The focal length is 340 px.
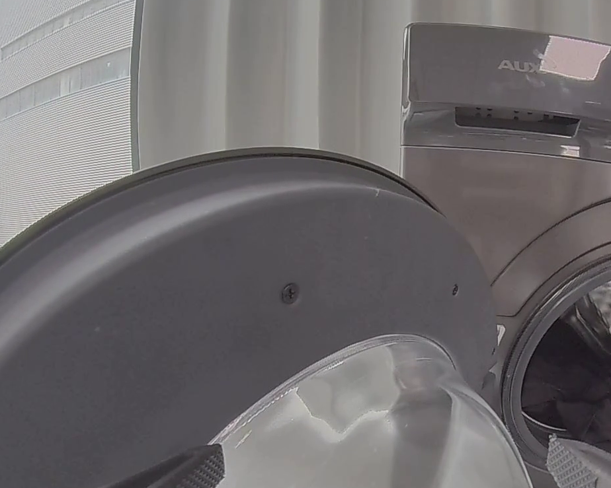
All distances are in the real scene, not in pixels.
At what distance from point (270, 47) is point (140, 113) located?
35.6 centimetres

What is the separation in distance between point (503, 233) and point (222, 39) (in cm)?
73.3

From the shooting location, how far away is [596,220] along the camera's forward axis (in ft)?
0.87

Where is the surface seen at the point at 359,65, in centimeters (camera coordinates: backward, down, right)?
(-71.4, -39.6, 10.6)

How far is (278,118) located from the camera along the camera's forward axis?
78.7 cm

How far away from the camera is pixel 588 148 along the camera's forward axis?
250mm

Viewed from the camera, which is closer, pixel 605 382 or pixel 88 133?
pixel 605 382

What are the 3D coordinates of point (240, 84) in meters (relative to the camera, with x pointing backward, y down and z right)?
(-0.748, -0.354, -0.153)

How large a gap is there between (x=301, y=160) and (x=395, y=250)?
0.06 meters

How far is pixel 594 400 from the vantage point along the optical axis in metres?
0.40

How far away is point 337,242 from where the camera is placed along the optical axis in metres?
0.13

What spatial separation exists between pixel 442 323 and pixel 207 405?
0.15m

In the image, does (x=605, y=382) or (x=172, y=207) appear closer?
(x=172, y=207)

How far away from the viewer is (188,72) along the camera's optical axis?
0.81 metres

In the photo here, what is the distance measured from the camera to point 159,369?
95mm

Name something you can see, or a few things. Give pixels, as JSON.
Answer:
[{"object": "large window", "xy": [34, 57]}]

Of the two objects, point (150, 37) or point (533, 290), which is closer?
point (533, 290)

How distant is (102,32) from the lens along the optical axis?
1100 mm
